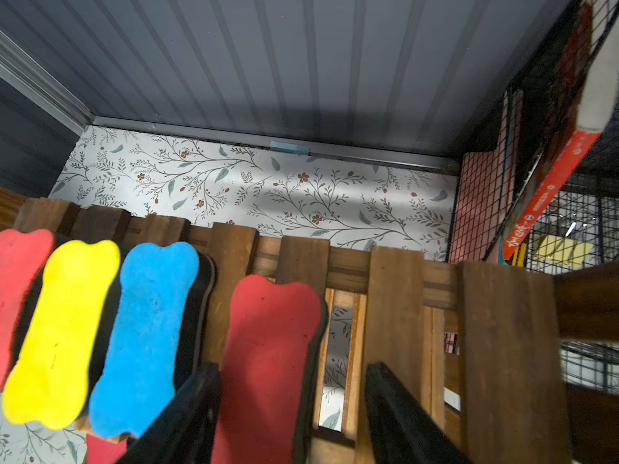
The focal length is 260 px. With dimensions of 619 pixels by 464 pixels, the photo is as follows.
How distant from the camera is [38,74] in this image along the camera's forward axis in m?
0.45

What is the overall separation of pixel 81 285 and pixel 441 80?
37.9 cm

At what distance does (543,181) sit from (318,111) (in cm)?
28.5

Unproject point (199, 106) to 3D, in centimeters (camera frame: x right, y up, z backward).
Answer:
(-19.9, 21.0, -45.3)

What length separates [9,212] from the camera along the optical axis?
150mm

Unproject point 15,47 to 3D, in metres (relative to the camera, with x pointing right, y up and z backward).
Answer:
(-0.503, 0.295, -0.410)

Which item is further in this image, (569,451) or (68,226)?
(68,226)

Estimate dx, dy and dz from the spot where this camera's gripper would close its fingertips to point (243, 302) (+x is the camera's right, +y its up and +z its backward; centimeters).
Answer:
(-2.2, 2.3, -0.6)

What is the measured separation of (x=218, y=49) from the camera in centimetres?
33.8

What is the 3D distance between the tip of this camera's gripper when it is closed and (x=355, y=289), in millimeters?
45

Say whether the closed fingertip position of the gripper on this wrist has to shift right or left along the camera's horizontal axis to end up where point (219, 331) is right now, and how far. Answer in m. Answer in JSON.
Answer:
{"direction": "left", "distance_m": 0.036}

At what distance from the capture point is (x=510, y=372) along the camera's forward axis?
106 millimetres

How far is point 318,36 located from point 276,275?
0.932 ft

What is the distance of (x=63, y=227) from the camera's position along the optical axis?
0.497 ft

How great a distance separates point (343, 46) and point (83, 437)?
59.9 centimetres

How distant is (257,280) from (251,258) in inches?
1.07

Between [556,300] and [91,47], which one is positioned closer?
[556,300]

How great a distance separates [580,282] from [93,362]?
0.635 feet

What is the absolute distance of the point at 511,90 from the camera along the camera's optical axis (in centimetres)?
30.6

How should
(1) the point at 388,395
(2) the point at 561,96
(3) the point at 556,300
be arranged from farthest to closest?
(2) the point at 561,96 > (3) the point at 556,300 > (1) the point at 388,395

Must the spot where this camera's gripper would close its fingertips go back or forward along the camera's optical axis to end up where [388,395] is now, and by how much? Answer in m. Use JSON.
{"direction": "back", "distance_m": 0.018}

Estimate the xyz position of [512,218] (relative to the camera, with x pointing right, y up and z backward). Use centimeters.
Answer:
(21.1, 1.3, -28.5)

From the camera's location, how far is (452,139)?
0.39 metres

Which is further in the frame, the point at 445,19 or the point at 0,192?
the point at 445,19

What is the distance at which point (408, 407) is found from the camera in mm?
72

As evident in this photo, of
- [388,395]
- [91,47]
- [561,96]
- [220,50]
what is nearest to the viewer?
[388,395]

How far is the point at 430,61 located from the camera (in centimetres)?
29.6
